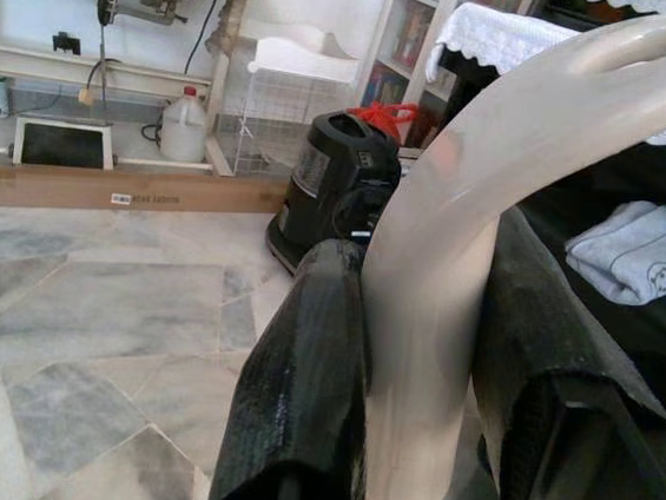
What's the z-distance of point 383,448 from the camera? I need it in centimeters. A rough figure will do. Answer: 9 cm
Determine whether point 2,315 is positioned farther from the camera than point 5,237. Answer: no
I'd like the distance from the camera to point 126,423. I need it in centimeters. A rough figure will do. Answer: 82 cm
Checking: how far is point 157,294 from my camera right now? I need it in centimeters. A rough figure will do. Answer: 109 cm
